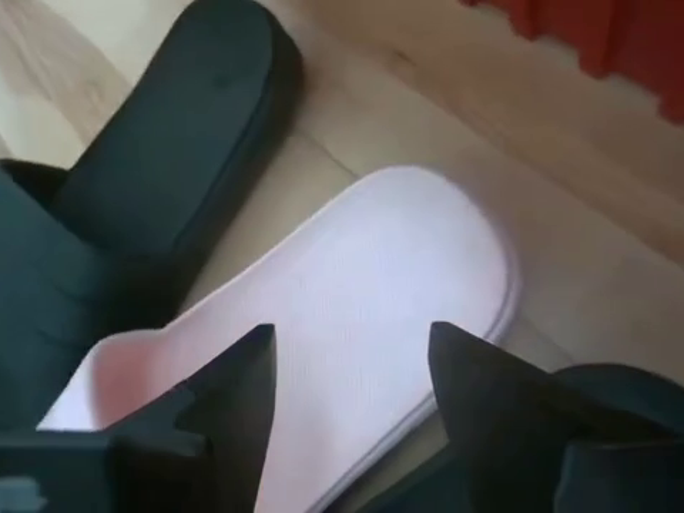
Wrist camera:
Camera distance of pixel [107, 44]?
29.0 centimeters.

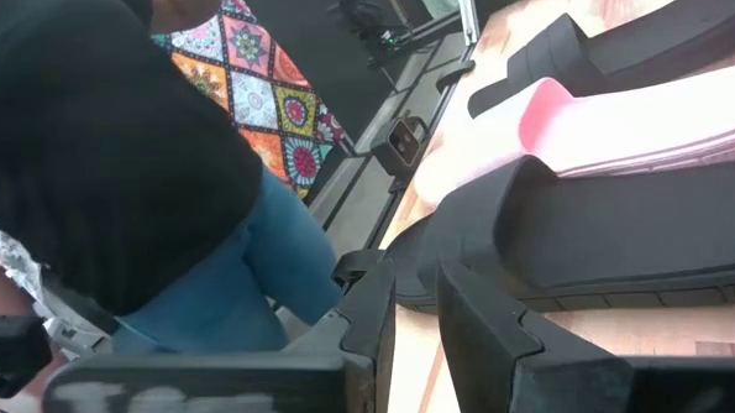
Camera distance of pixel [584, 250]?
20.9 centimeters.

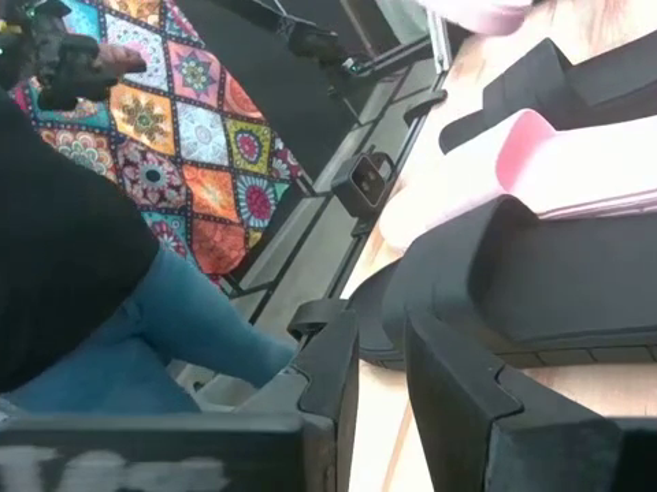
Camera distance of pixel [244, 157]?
260.1 centimeters.

